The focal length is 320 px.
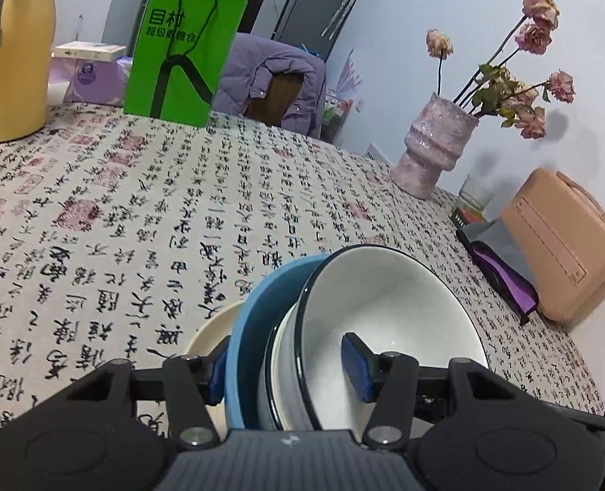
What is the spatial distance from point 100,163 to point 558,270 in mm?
843

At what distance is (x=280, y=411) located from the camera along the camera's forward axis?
0.101m

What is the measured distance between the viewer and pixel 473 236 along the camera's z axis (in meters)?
0.614

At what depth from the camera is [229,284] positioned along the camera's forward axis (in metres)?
0.305

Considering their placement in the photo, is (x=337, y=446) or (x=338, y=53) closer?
(x=337, y=446)

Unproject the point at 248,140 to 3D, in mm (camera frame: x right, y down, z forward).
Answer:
(-107, -211, 613)

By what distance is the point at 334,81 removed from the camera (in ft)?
8.113

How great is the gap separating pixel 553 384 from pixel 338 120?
2083 millimetres

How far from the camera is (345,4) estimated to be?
2453mm

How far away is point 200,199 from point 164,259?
125mm

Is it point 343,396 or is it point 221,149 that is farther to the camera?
point 221,149

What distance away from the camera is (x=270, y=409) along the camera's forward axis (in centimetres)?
10.4

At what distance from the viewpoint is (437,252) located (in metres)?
0.552

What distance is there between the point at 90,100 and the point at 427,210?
784mm

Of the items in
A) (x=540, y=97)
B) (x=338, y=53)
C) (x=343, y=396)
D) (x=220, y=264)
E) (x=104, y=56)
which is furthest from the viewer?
(x=338, y=53)

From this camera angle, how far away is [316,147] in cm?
74.1

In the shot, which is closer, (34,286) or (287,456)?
(287,456)

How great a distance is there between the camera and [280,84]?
46.61 inches

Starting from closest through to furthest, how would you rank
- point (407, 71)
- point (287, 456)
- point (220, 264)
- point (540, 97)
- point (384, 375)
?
1. point (287, 456)
2. point (384, 375)
3. point (220, 264)
4. point (540, 97)
5. point (407, 71)

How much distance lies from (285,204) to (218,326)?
276 mm

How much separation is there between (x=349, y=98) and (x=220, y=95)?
1.293m

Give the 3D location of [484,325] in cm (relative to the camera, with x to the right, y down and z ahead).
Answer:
(28.2, 12.0, 42.8)

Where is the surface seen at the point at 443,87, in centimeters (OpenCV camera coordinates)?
(64.0, -71.8, 123.0)
